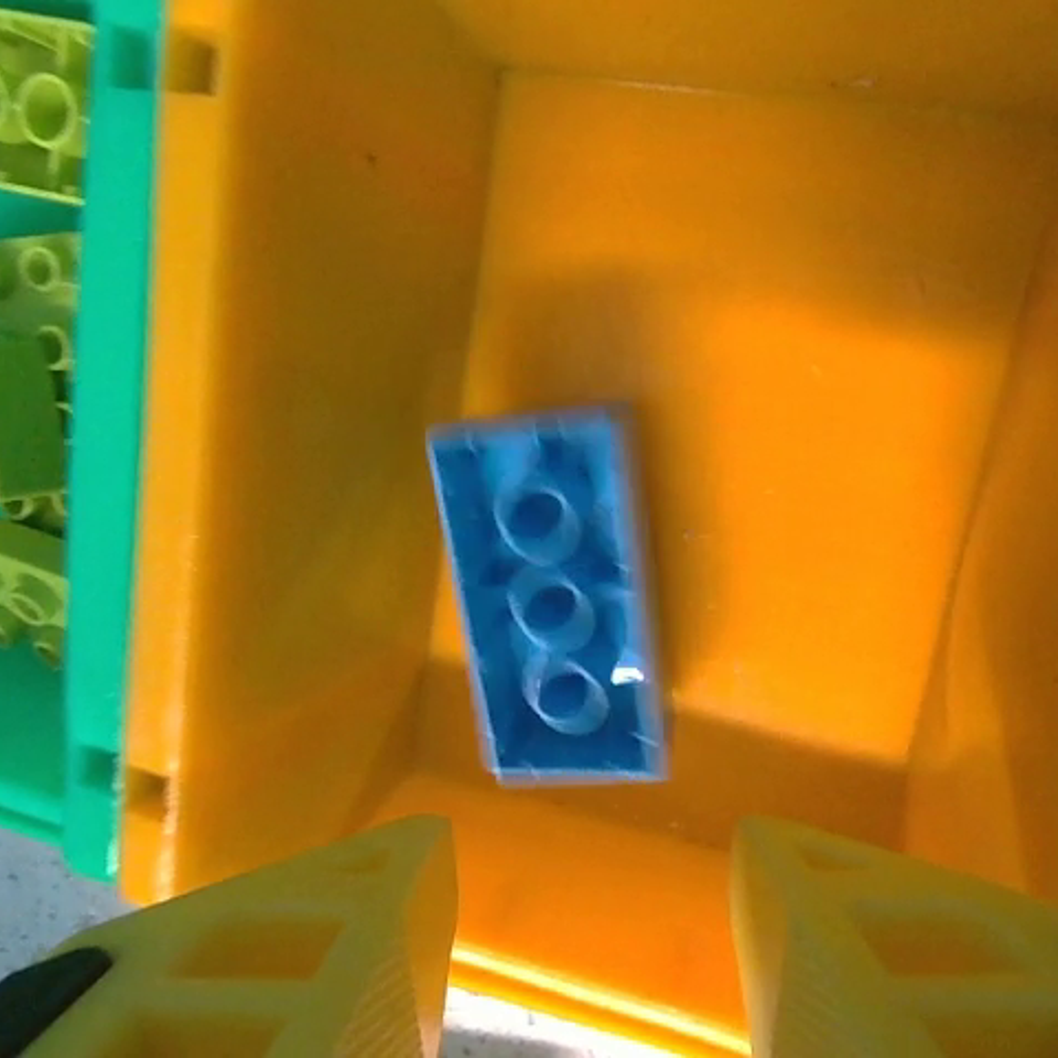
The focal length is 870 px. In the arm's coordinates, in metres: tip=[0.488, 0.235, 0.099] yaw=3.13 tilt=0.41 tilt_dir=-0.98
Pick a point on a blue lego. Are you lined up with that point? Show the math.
Blue lego: pixel (547, 596)
Spot straight below the gripper: (667, 703)
Error right in the picture ≈ -0.020 m
Error up in the picture ≈ 0.018 m
Picture right, in the arm's axes = (cos(yaw), sin(yaw)) = (cos(3.13), sin(3.13)) = (-1.000, 0.012)
Picture up, in the arm's axes = (-sin(yaw), cos(yaw)) = (-0.012, -1.000)
Move = error right × picture right + error up × picture up = -0.020 × (-1.000, 0.012) + 0.018 × (-0.012, -1.000) = (0.020, -0.018) m
New position = tip + move = (0.488, 0.235) + (0.020, -0.018) = (0.508, 0.217) m
Length of the move = √(0.020² + (-0.018)²) = 0.027 m
Lined up (within 0.02 m)? 0.027 ≥ 0.02, so no
